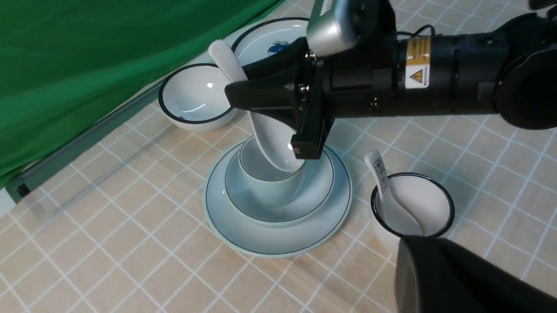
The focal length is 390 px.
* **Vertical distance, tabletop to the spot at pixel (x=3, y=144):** 5 centimetres.
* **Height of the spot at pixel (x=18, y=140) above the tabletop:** 4 centimetres.
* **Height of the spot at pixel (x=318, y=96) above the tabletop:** 21 centimetres.
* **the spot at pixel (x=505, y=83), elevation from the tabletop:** 24 centimetres.
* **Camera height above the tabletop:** 41 centimetres.
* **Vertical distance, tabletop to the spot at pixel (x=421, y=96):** 22 centimetres.
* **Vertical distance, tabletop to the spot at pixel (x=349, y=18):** 28 centimetres.
